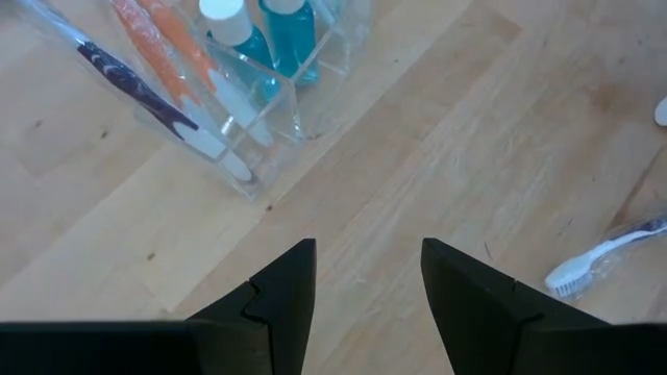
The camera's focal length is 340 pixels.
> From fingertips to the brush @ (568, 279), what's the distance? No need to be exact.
18 centimetres.
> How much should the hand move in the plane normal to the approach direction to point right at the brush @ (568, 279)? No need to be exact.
Right 14 centimetres and down 7 centimetres.
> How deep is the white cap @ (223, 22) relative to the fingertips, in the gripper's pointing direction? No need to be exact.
9 centimetres.
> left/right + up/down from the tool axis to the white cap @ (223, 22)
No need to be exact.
Left 7 centimetres and up 8 centimetres.
